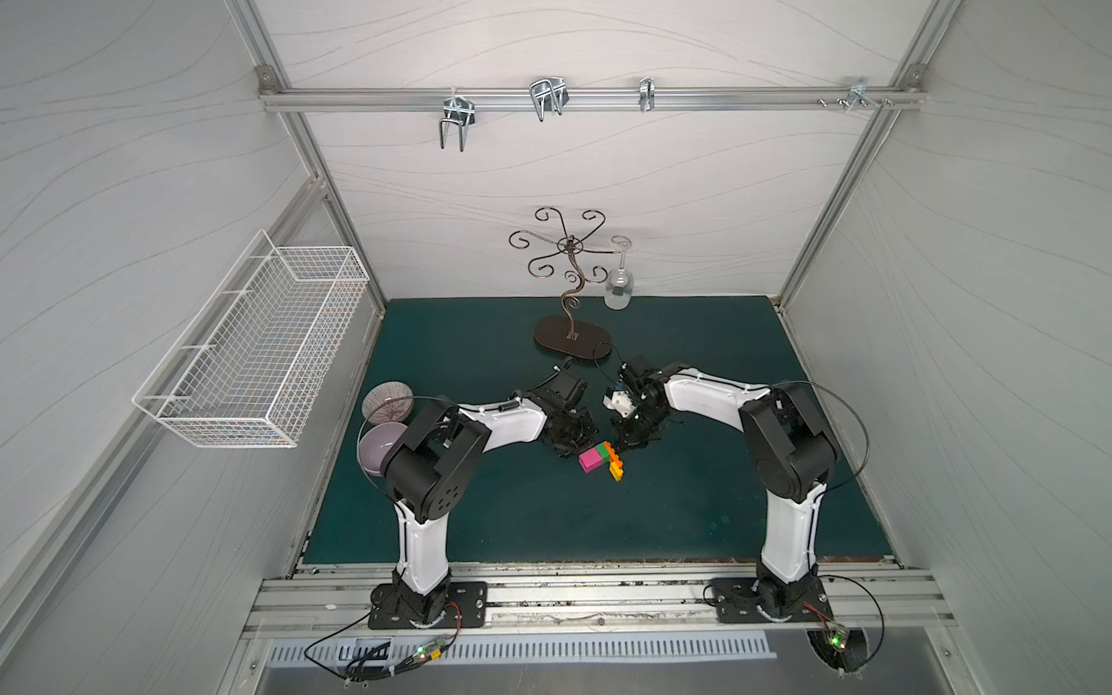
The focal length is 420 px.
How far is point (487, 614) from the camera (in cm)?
75.0
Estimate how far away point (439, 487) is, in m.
0.492
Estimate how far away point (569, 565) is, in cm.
82.1
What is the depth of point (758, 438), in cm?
53.3
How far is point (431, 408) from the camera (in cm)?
55.4
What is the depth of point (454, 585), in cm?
76.6
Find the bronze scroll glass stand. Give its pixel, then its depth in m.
(563, 335), 1.129 m
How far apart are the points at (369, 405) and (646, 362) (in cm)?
63.8
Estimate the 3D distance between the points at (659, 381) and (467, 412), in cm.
33.0
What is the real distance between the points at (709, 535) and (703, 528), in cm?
1.5
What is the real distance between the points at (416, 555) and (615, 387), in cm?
50.4
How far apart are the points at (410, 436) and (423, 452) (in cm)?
2.5
